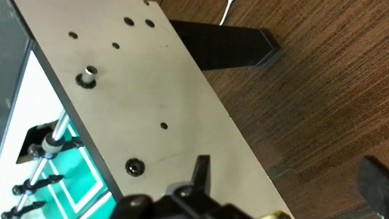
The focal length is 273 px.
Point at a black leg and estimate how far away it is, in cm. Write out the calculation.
Location: (229, 44)
Edges: (222, 69), (225, 25)
Apparent span = sqrt((225 - 222)**2 + (69 - 25)**2) = 44 px
Real span ~ 13.2 cm
Distance from the camera = focal length * real span / apparent span = 273 * 13.2 / 44 = 81.9 cm
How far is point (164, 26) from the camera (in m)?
0.59
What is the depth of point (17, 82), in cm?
42.9
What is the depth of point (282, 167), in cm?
112.5
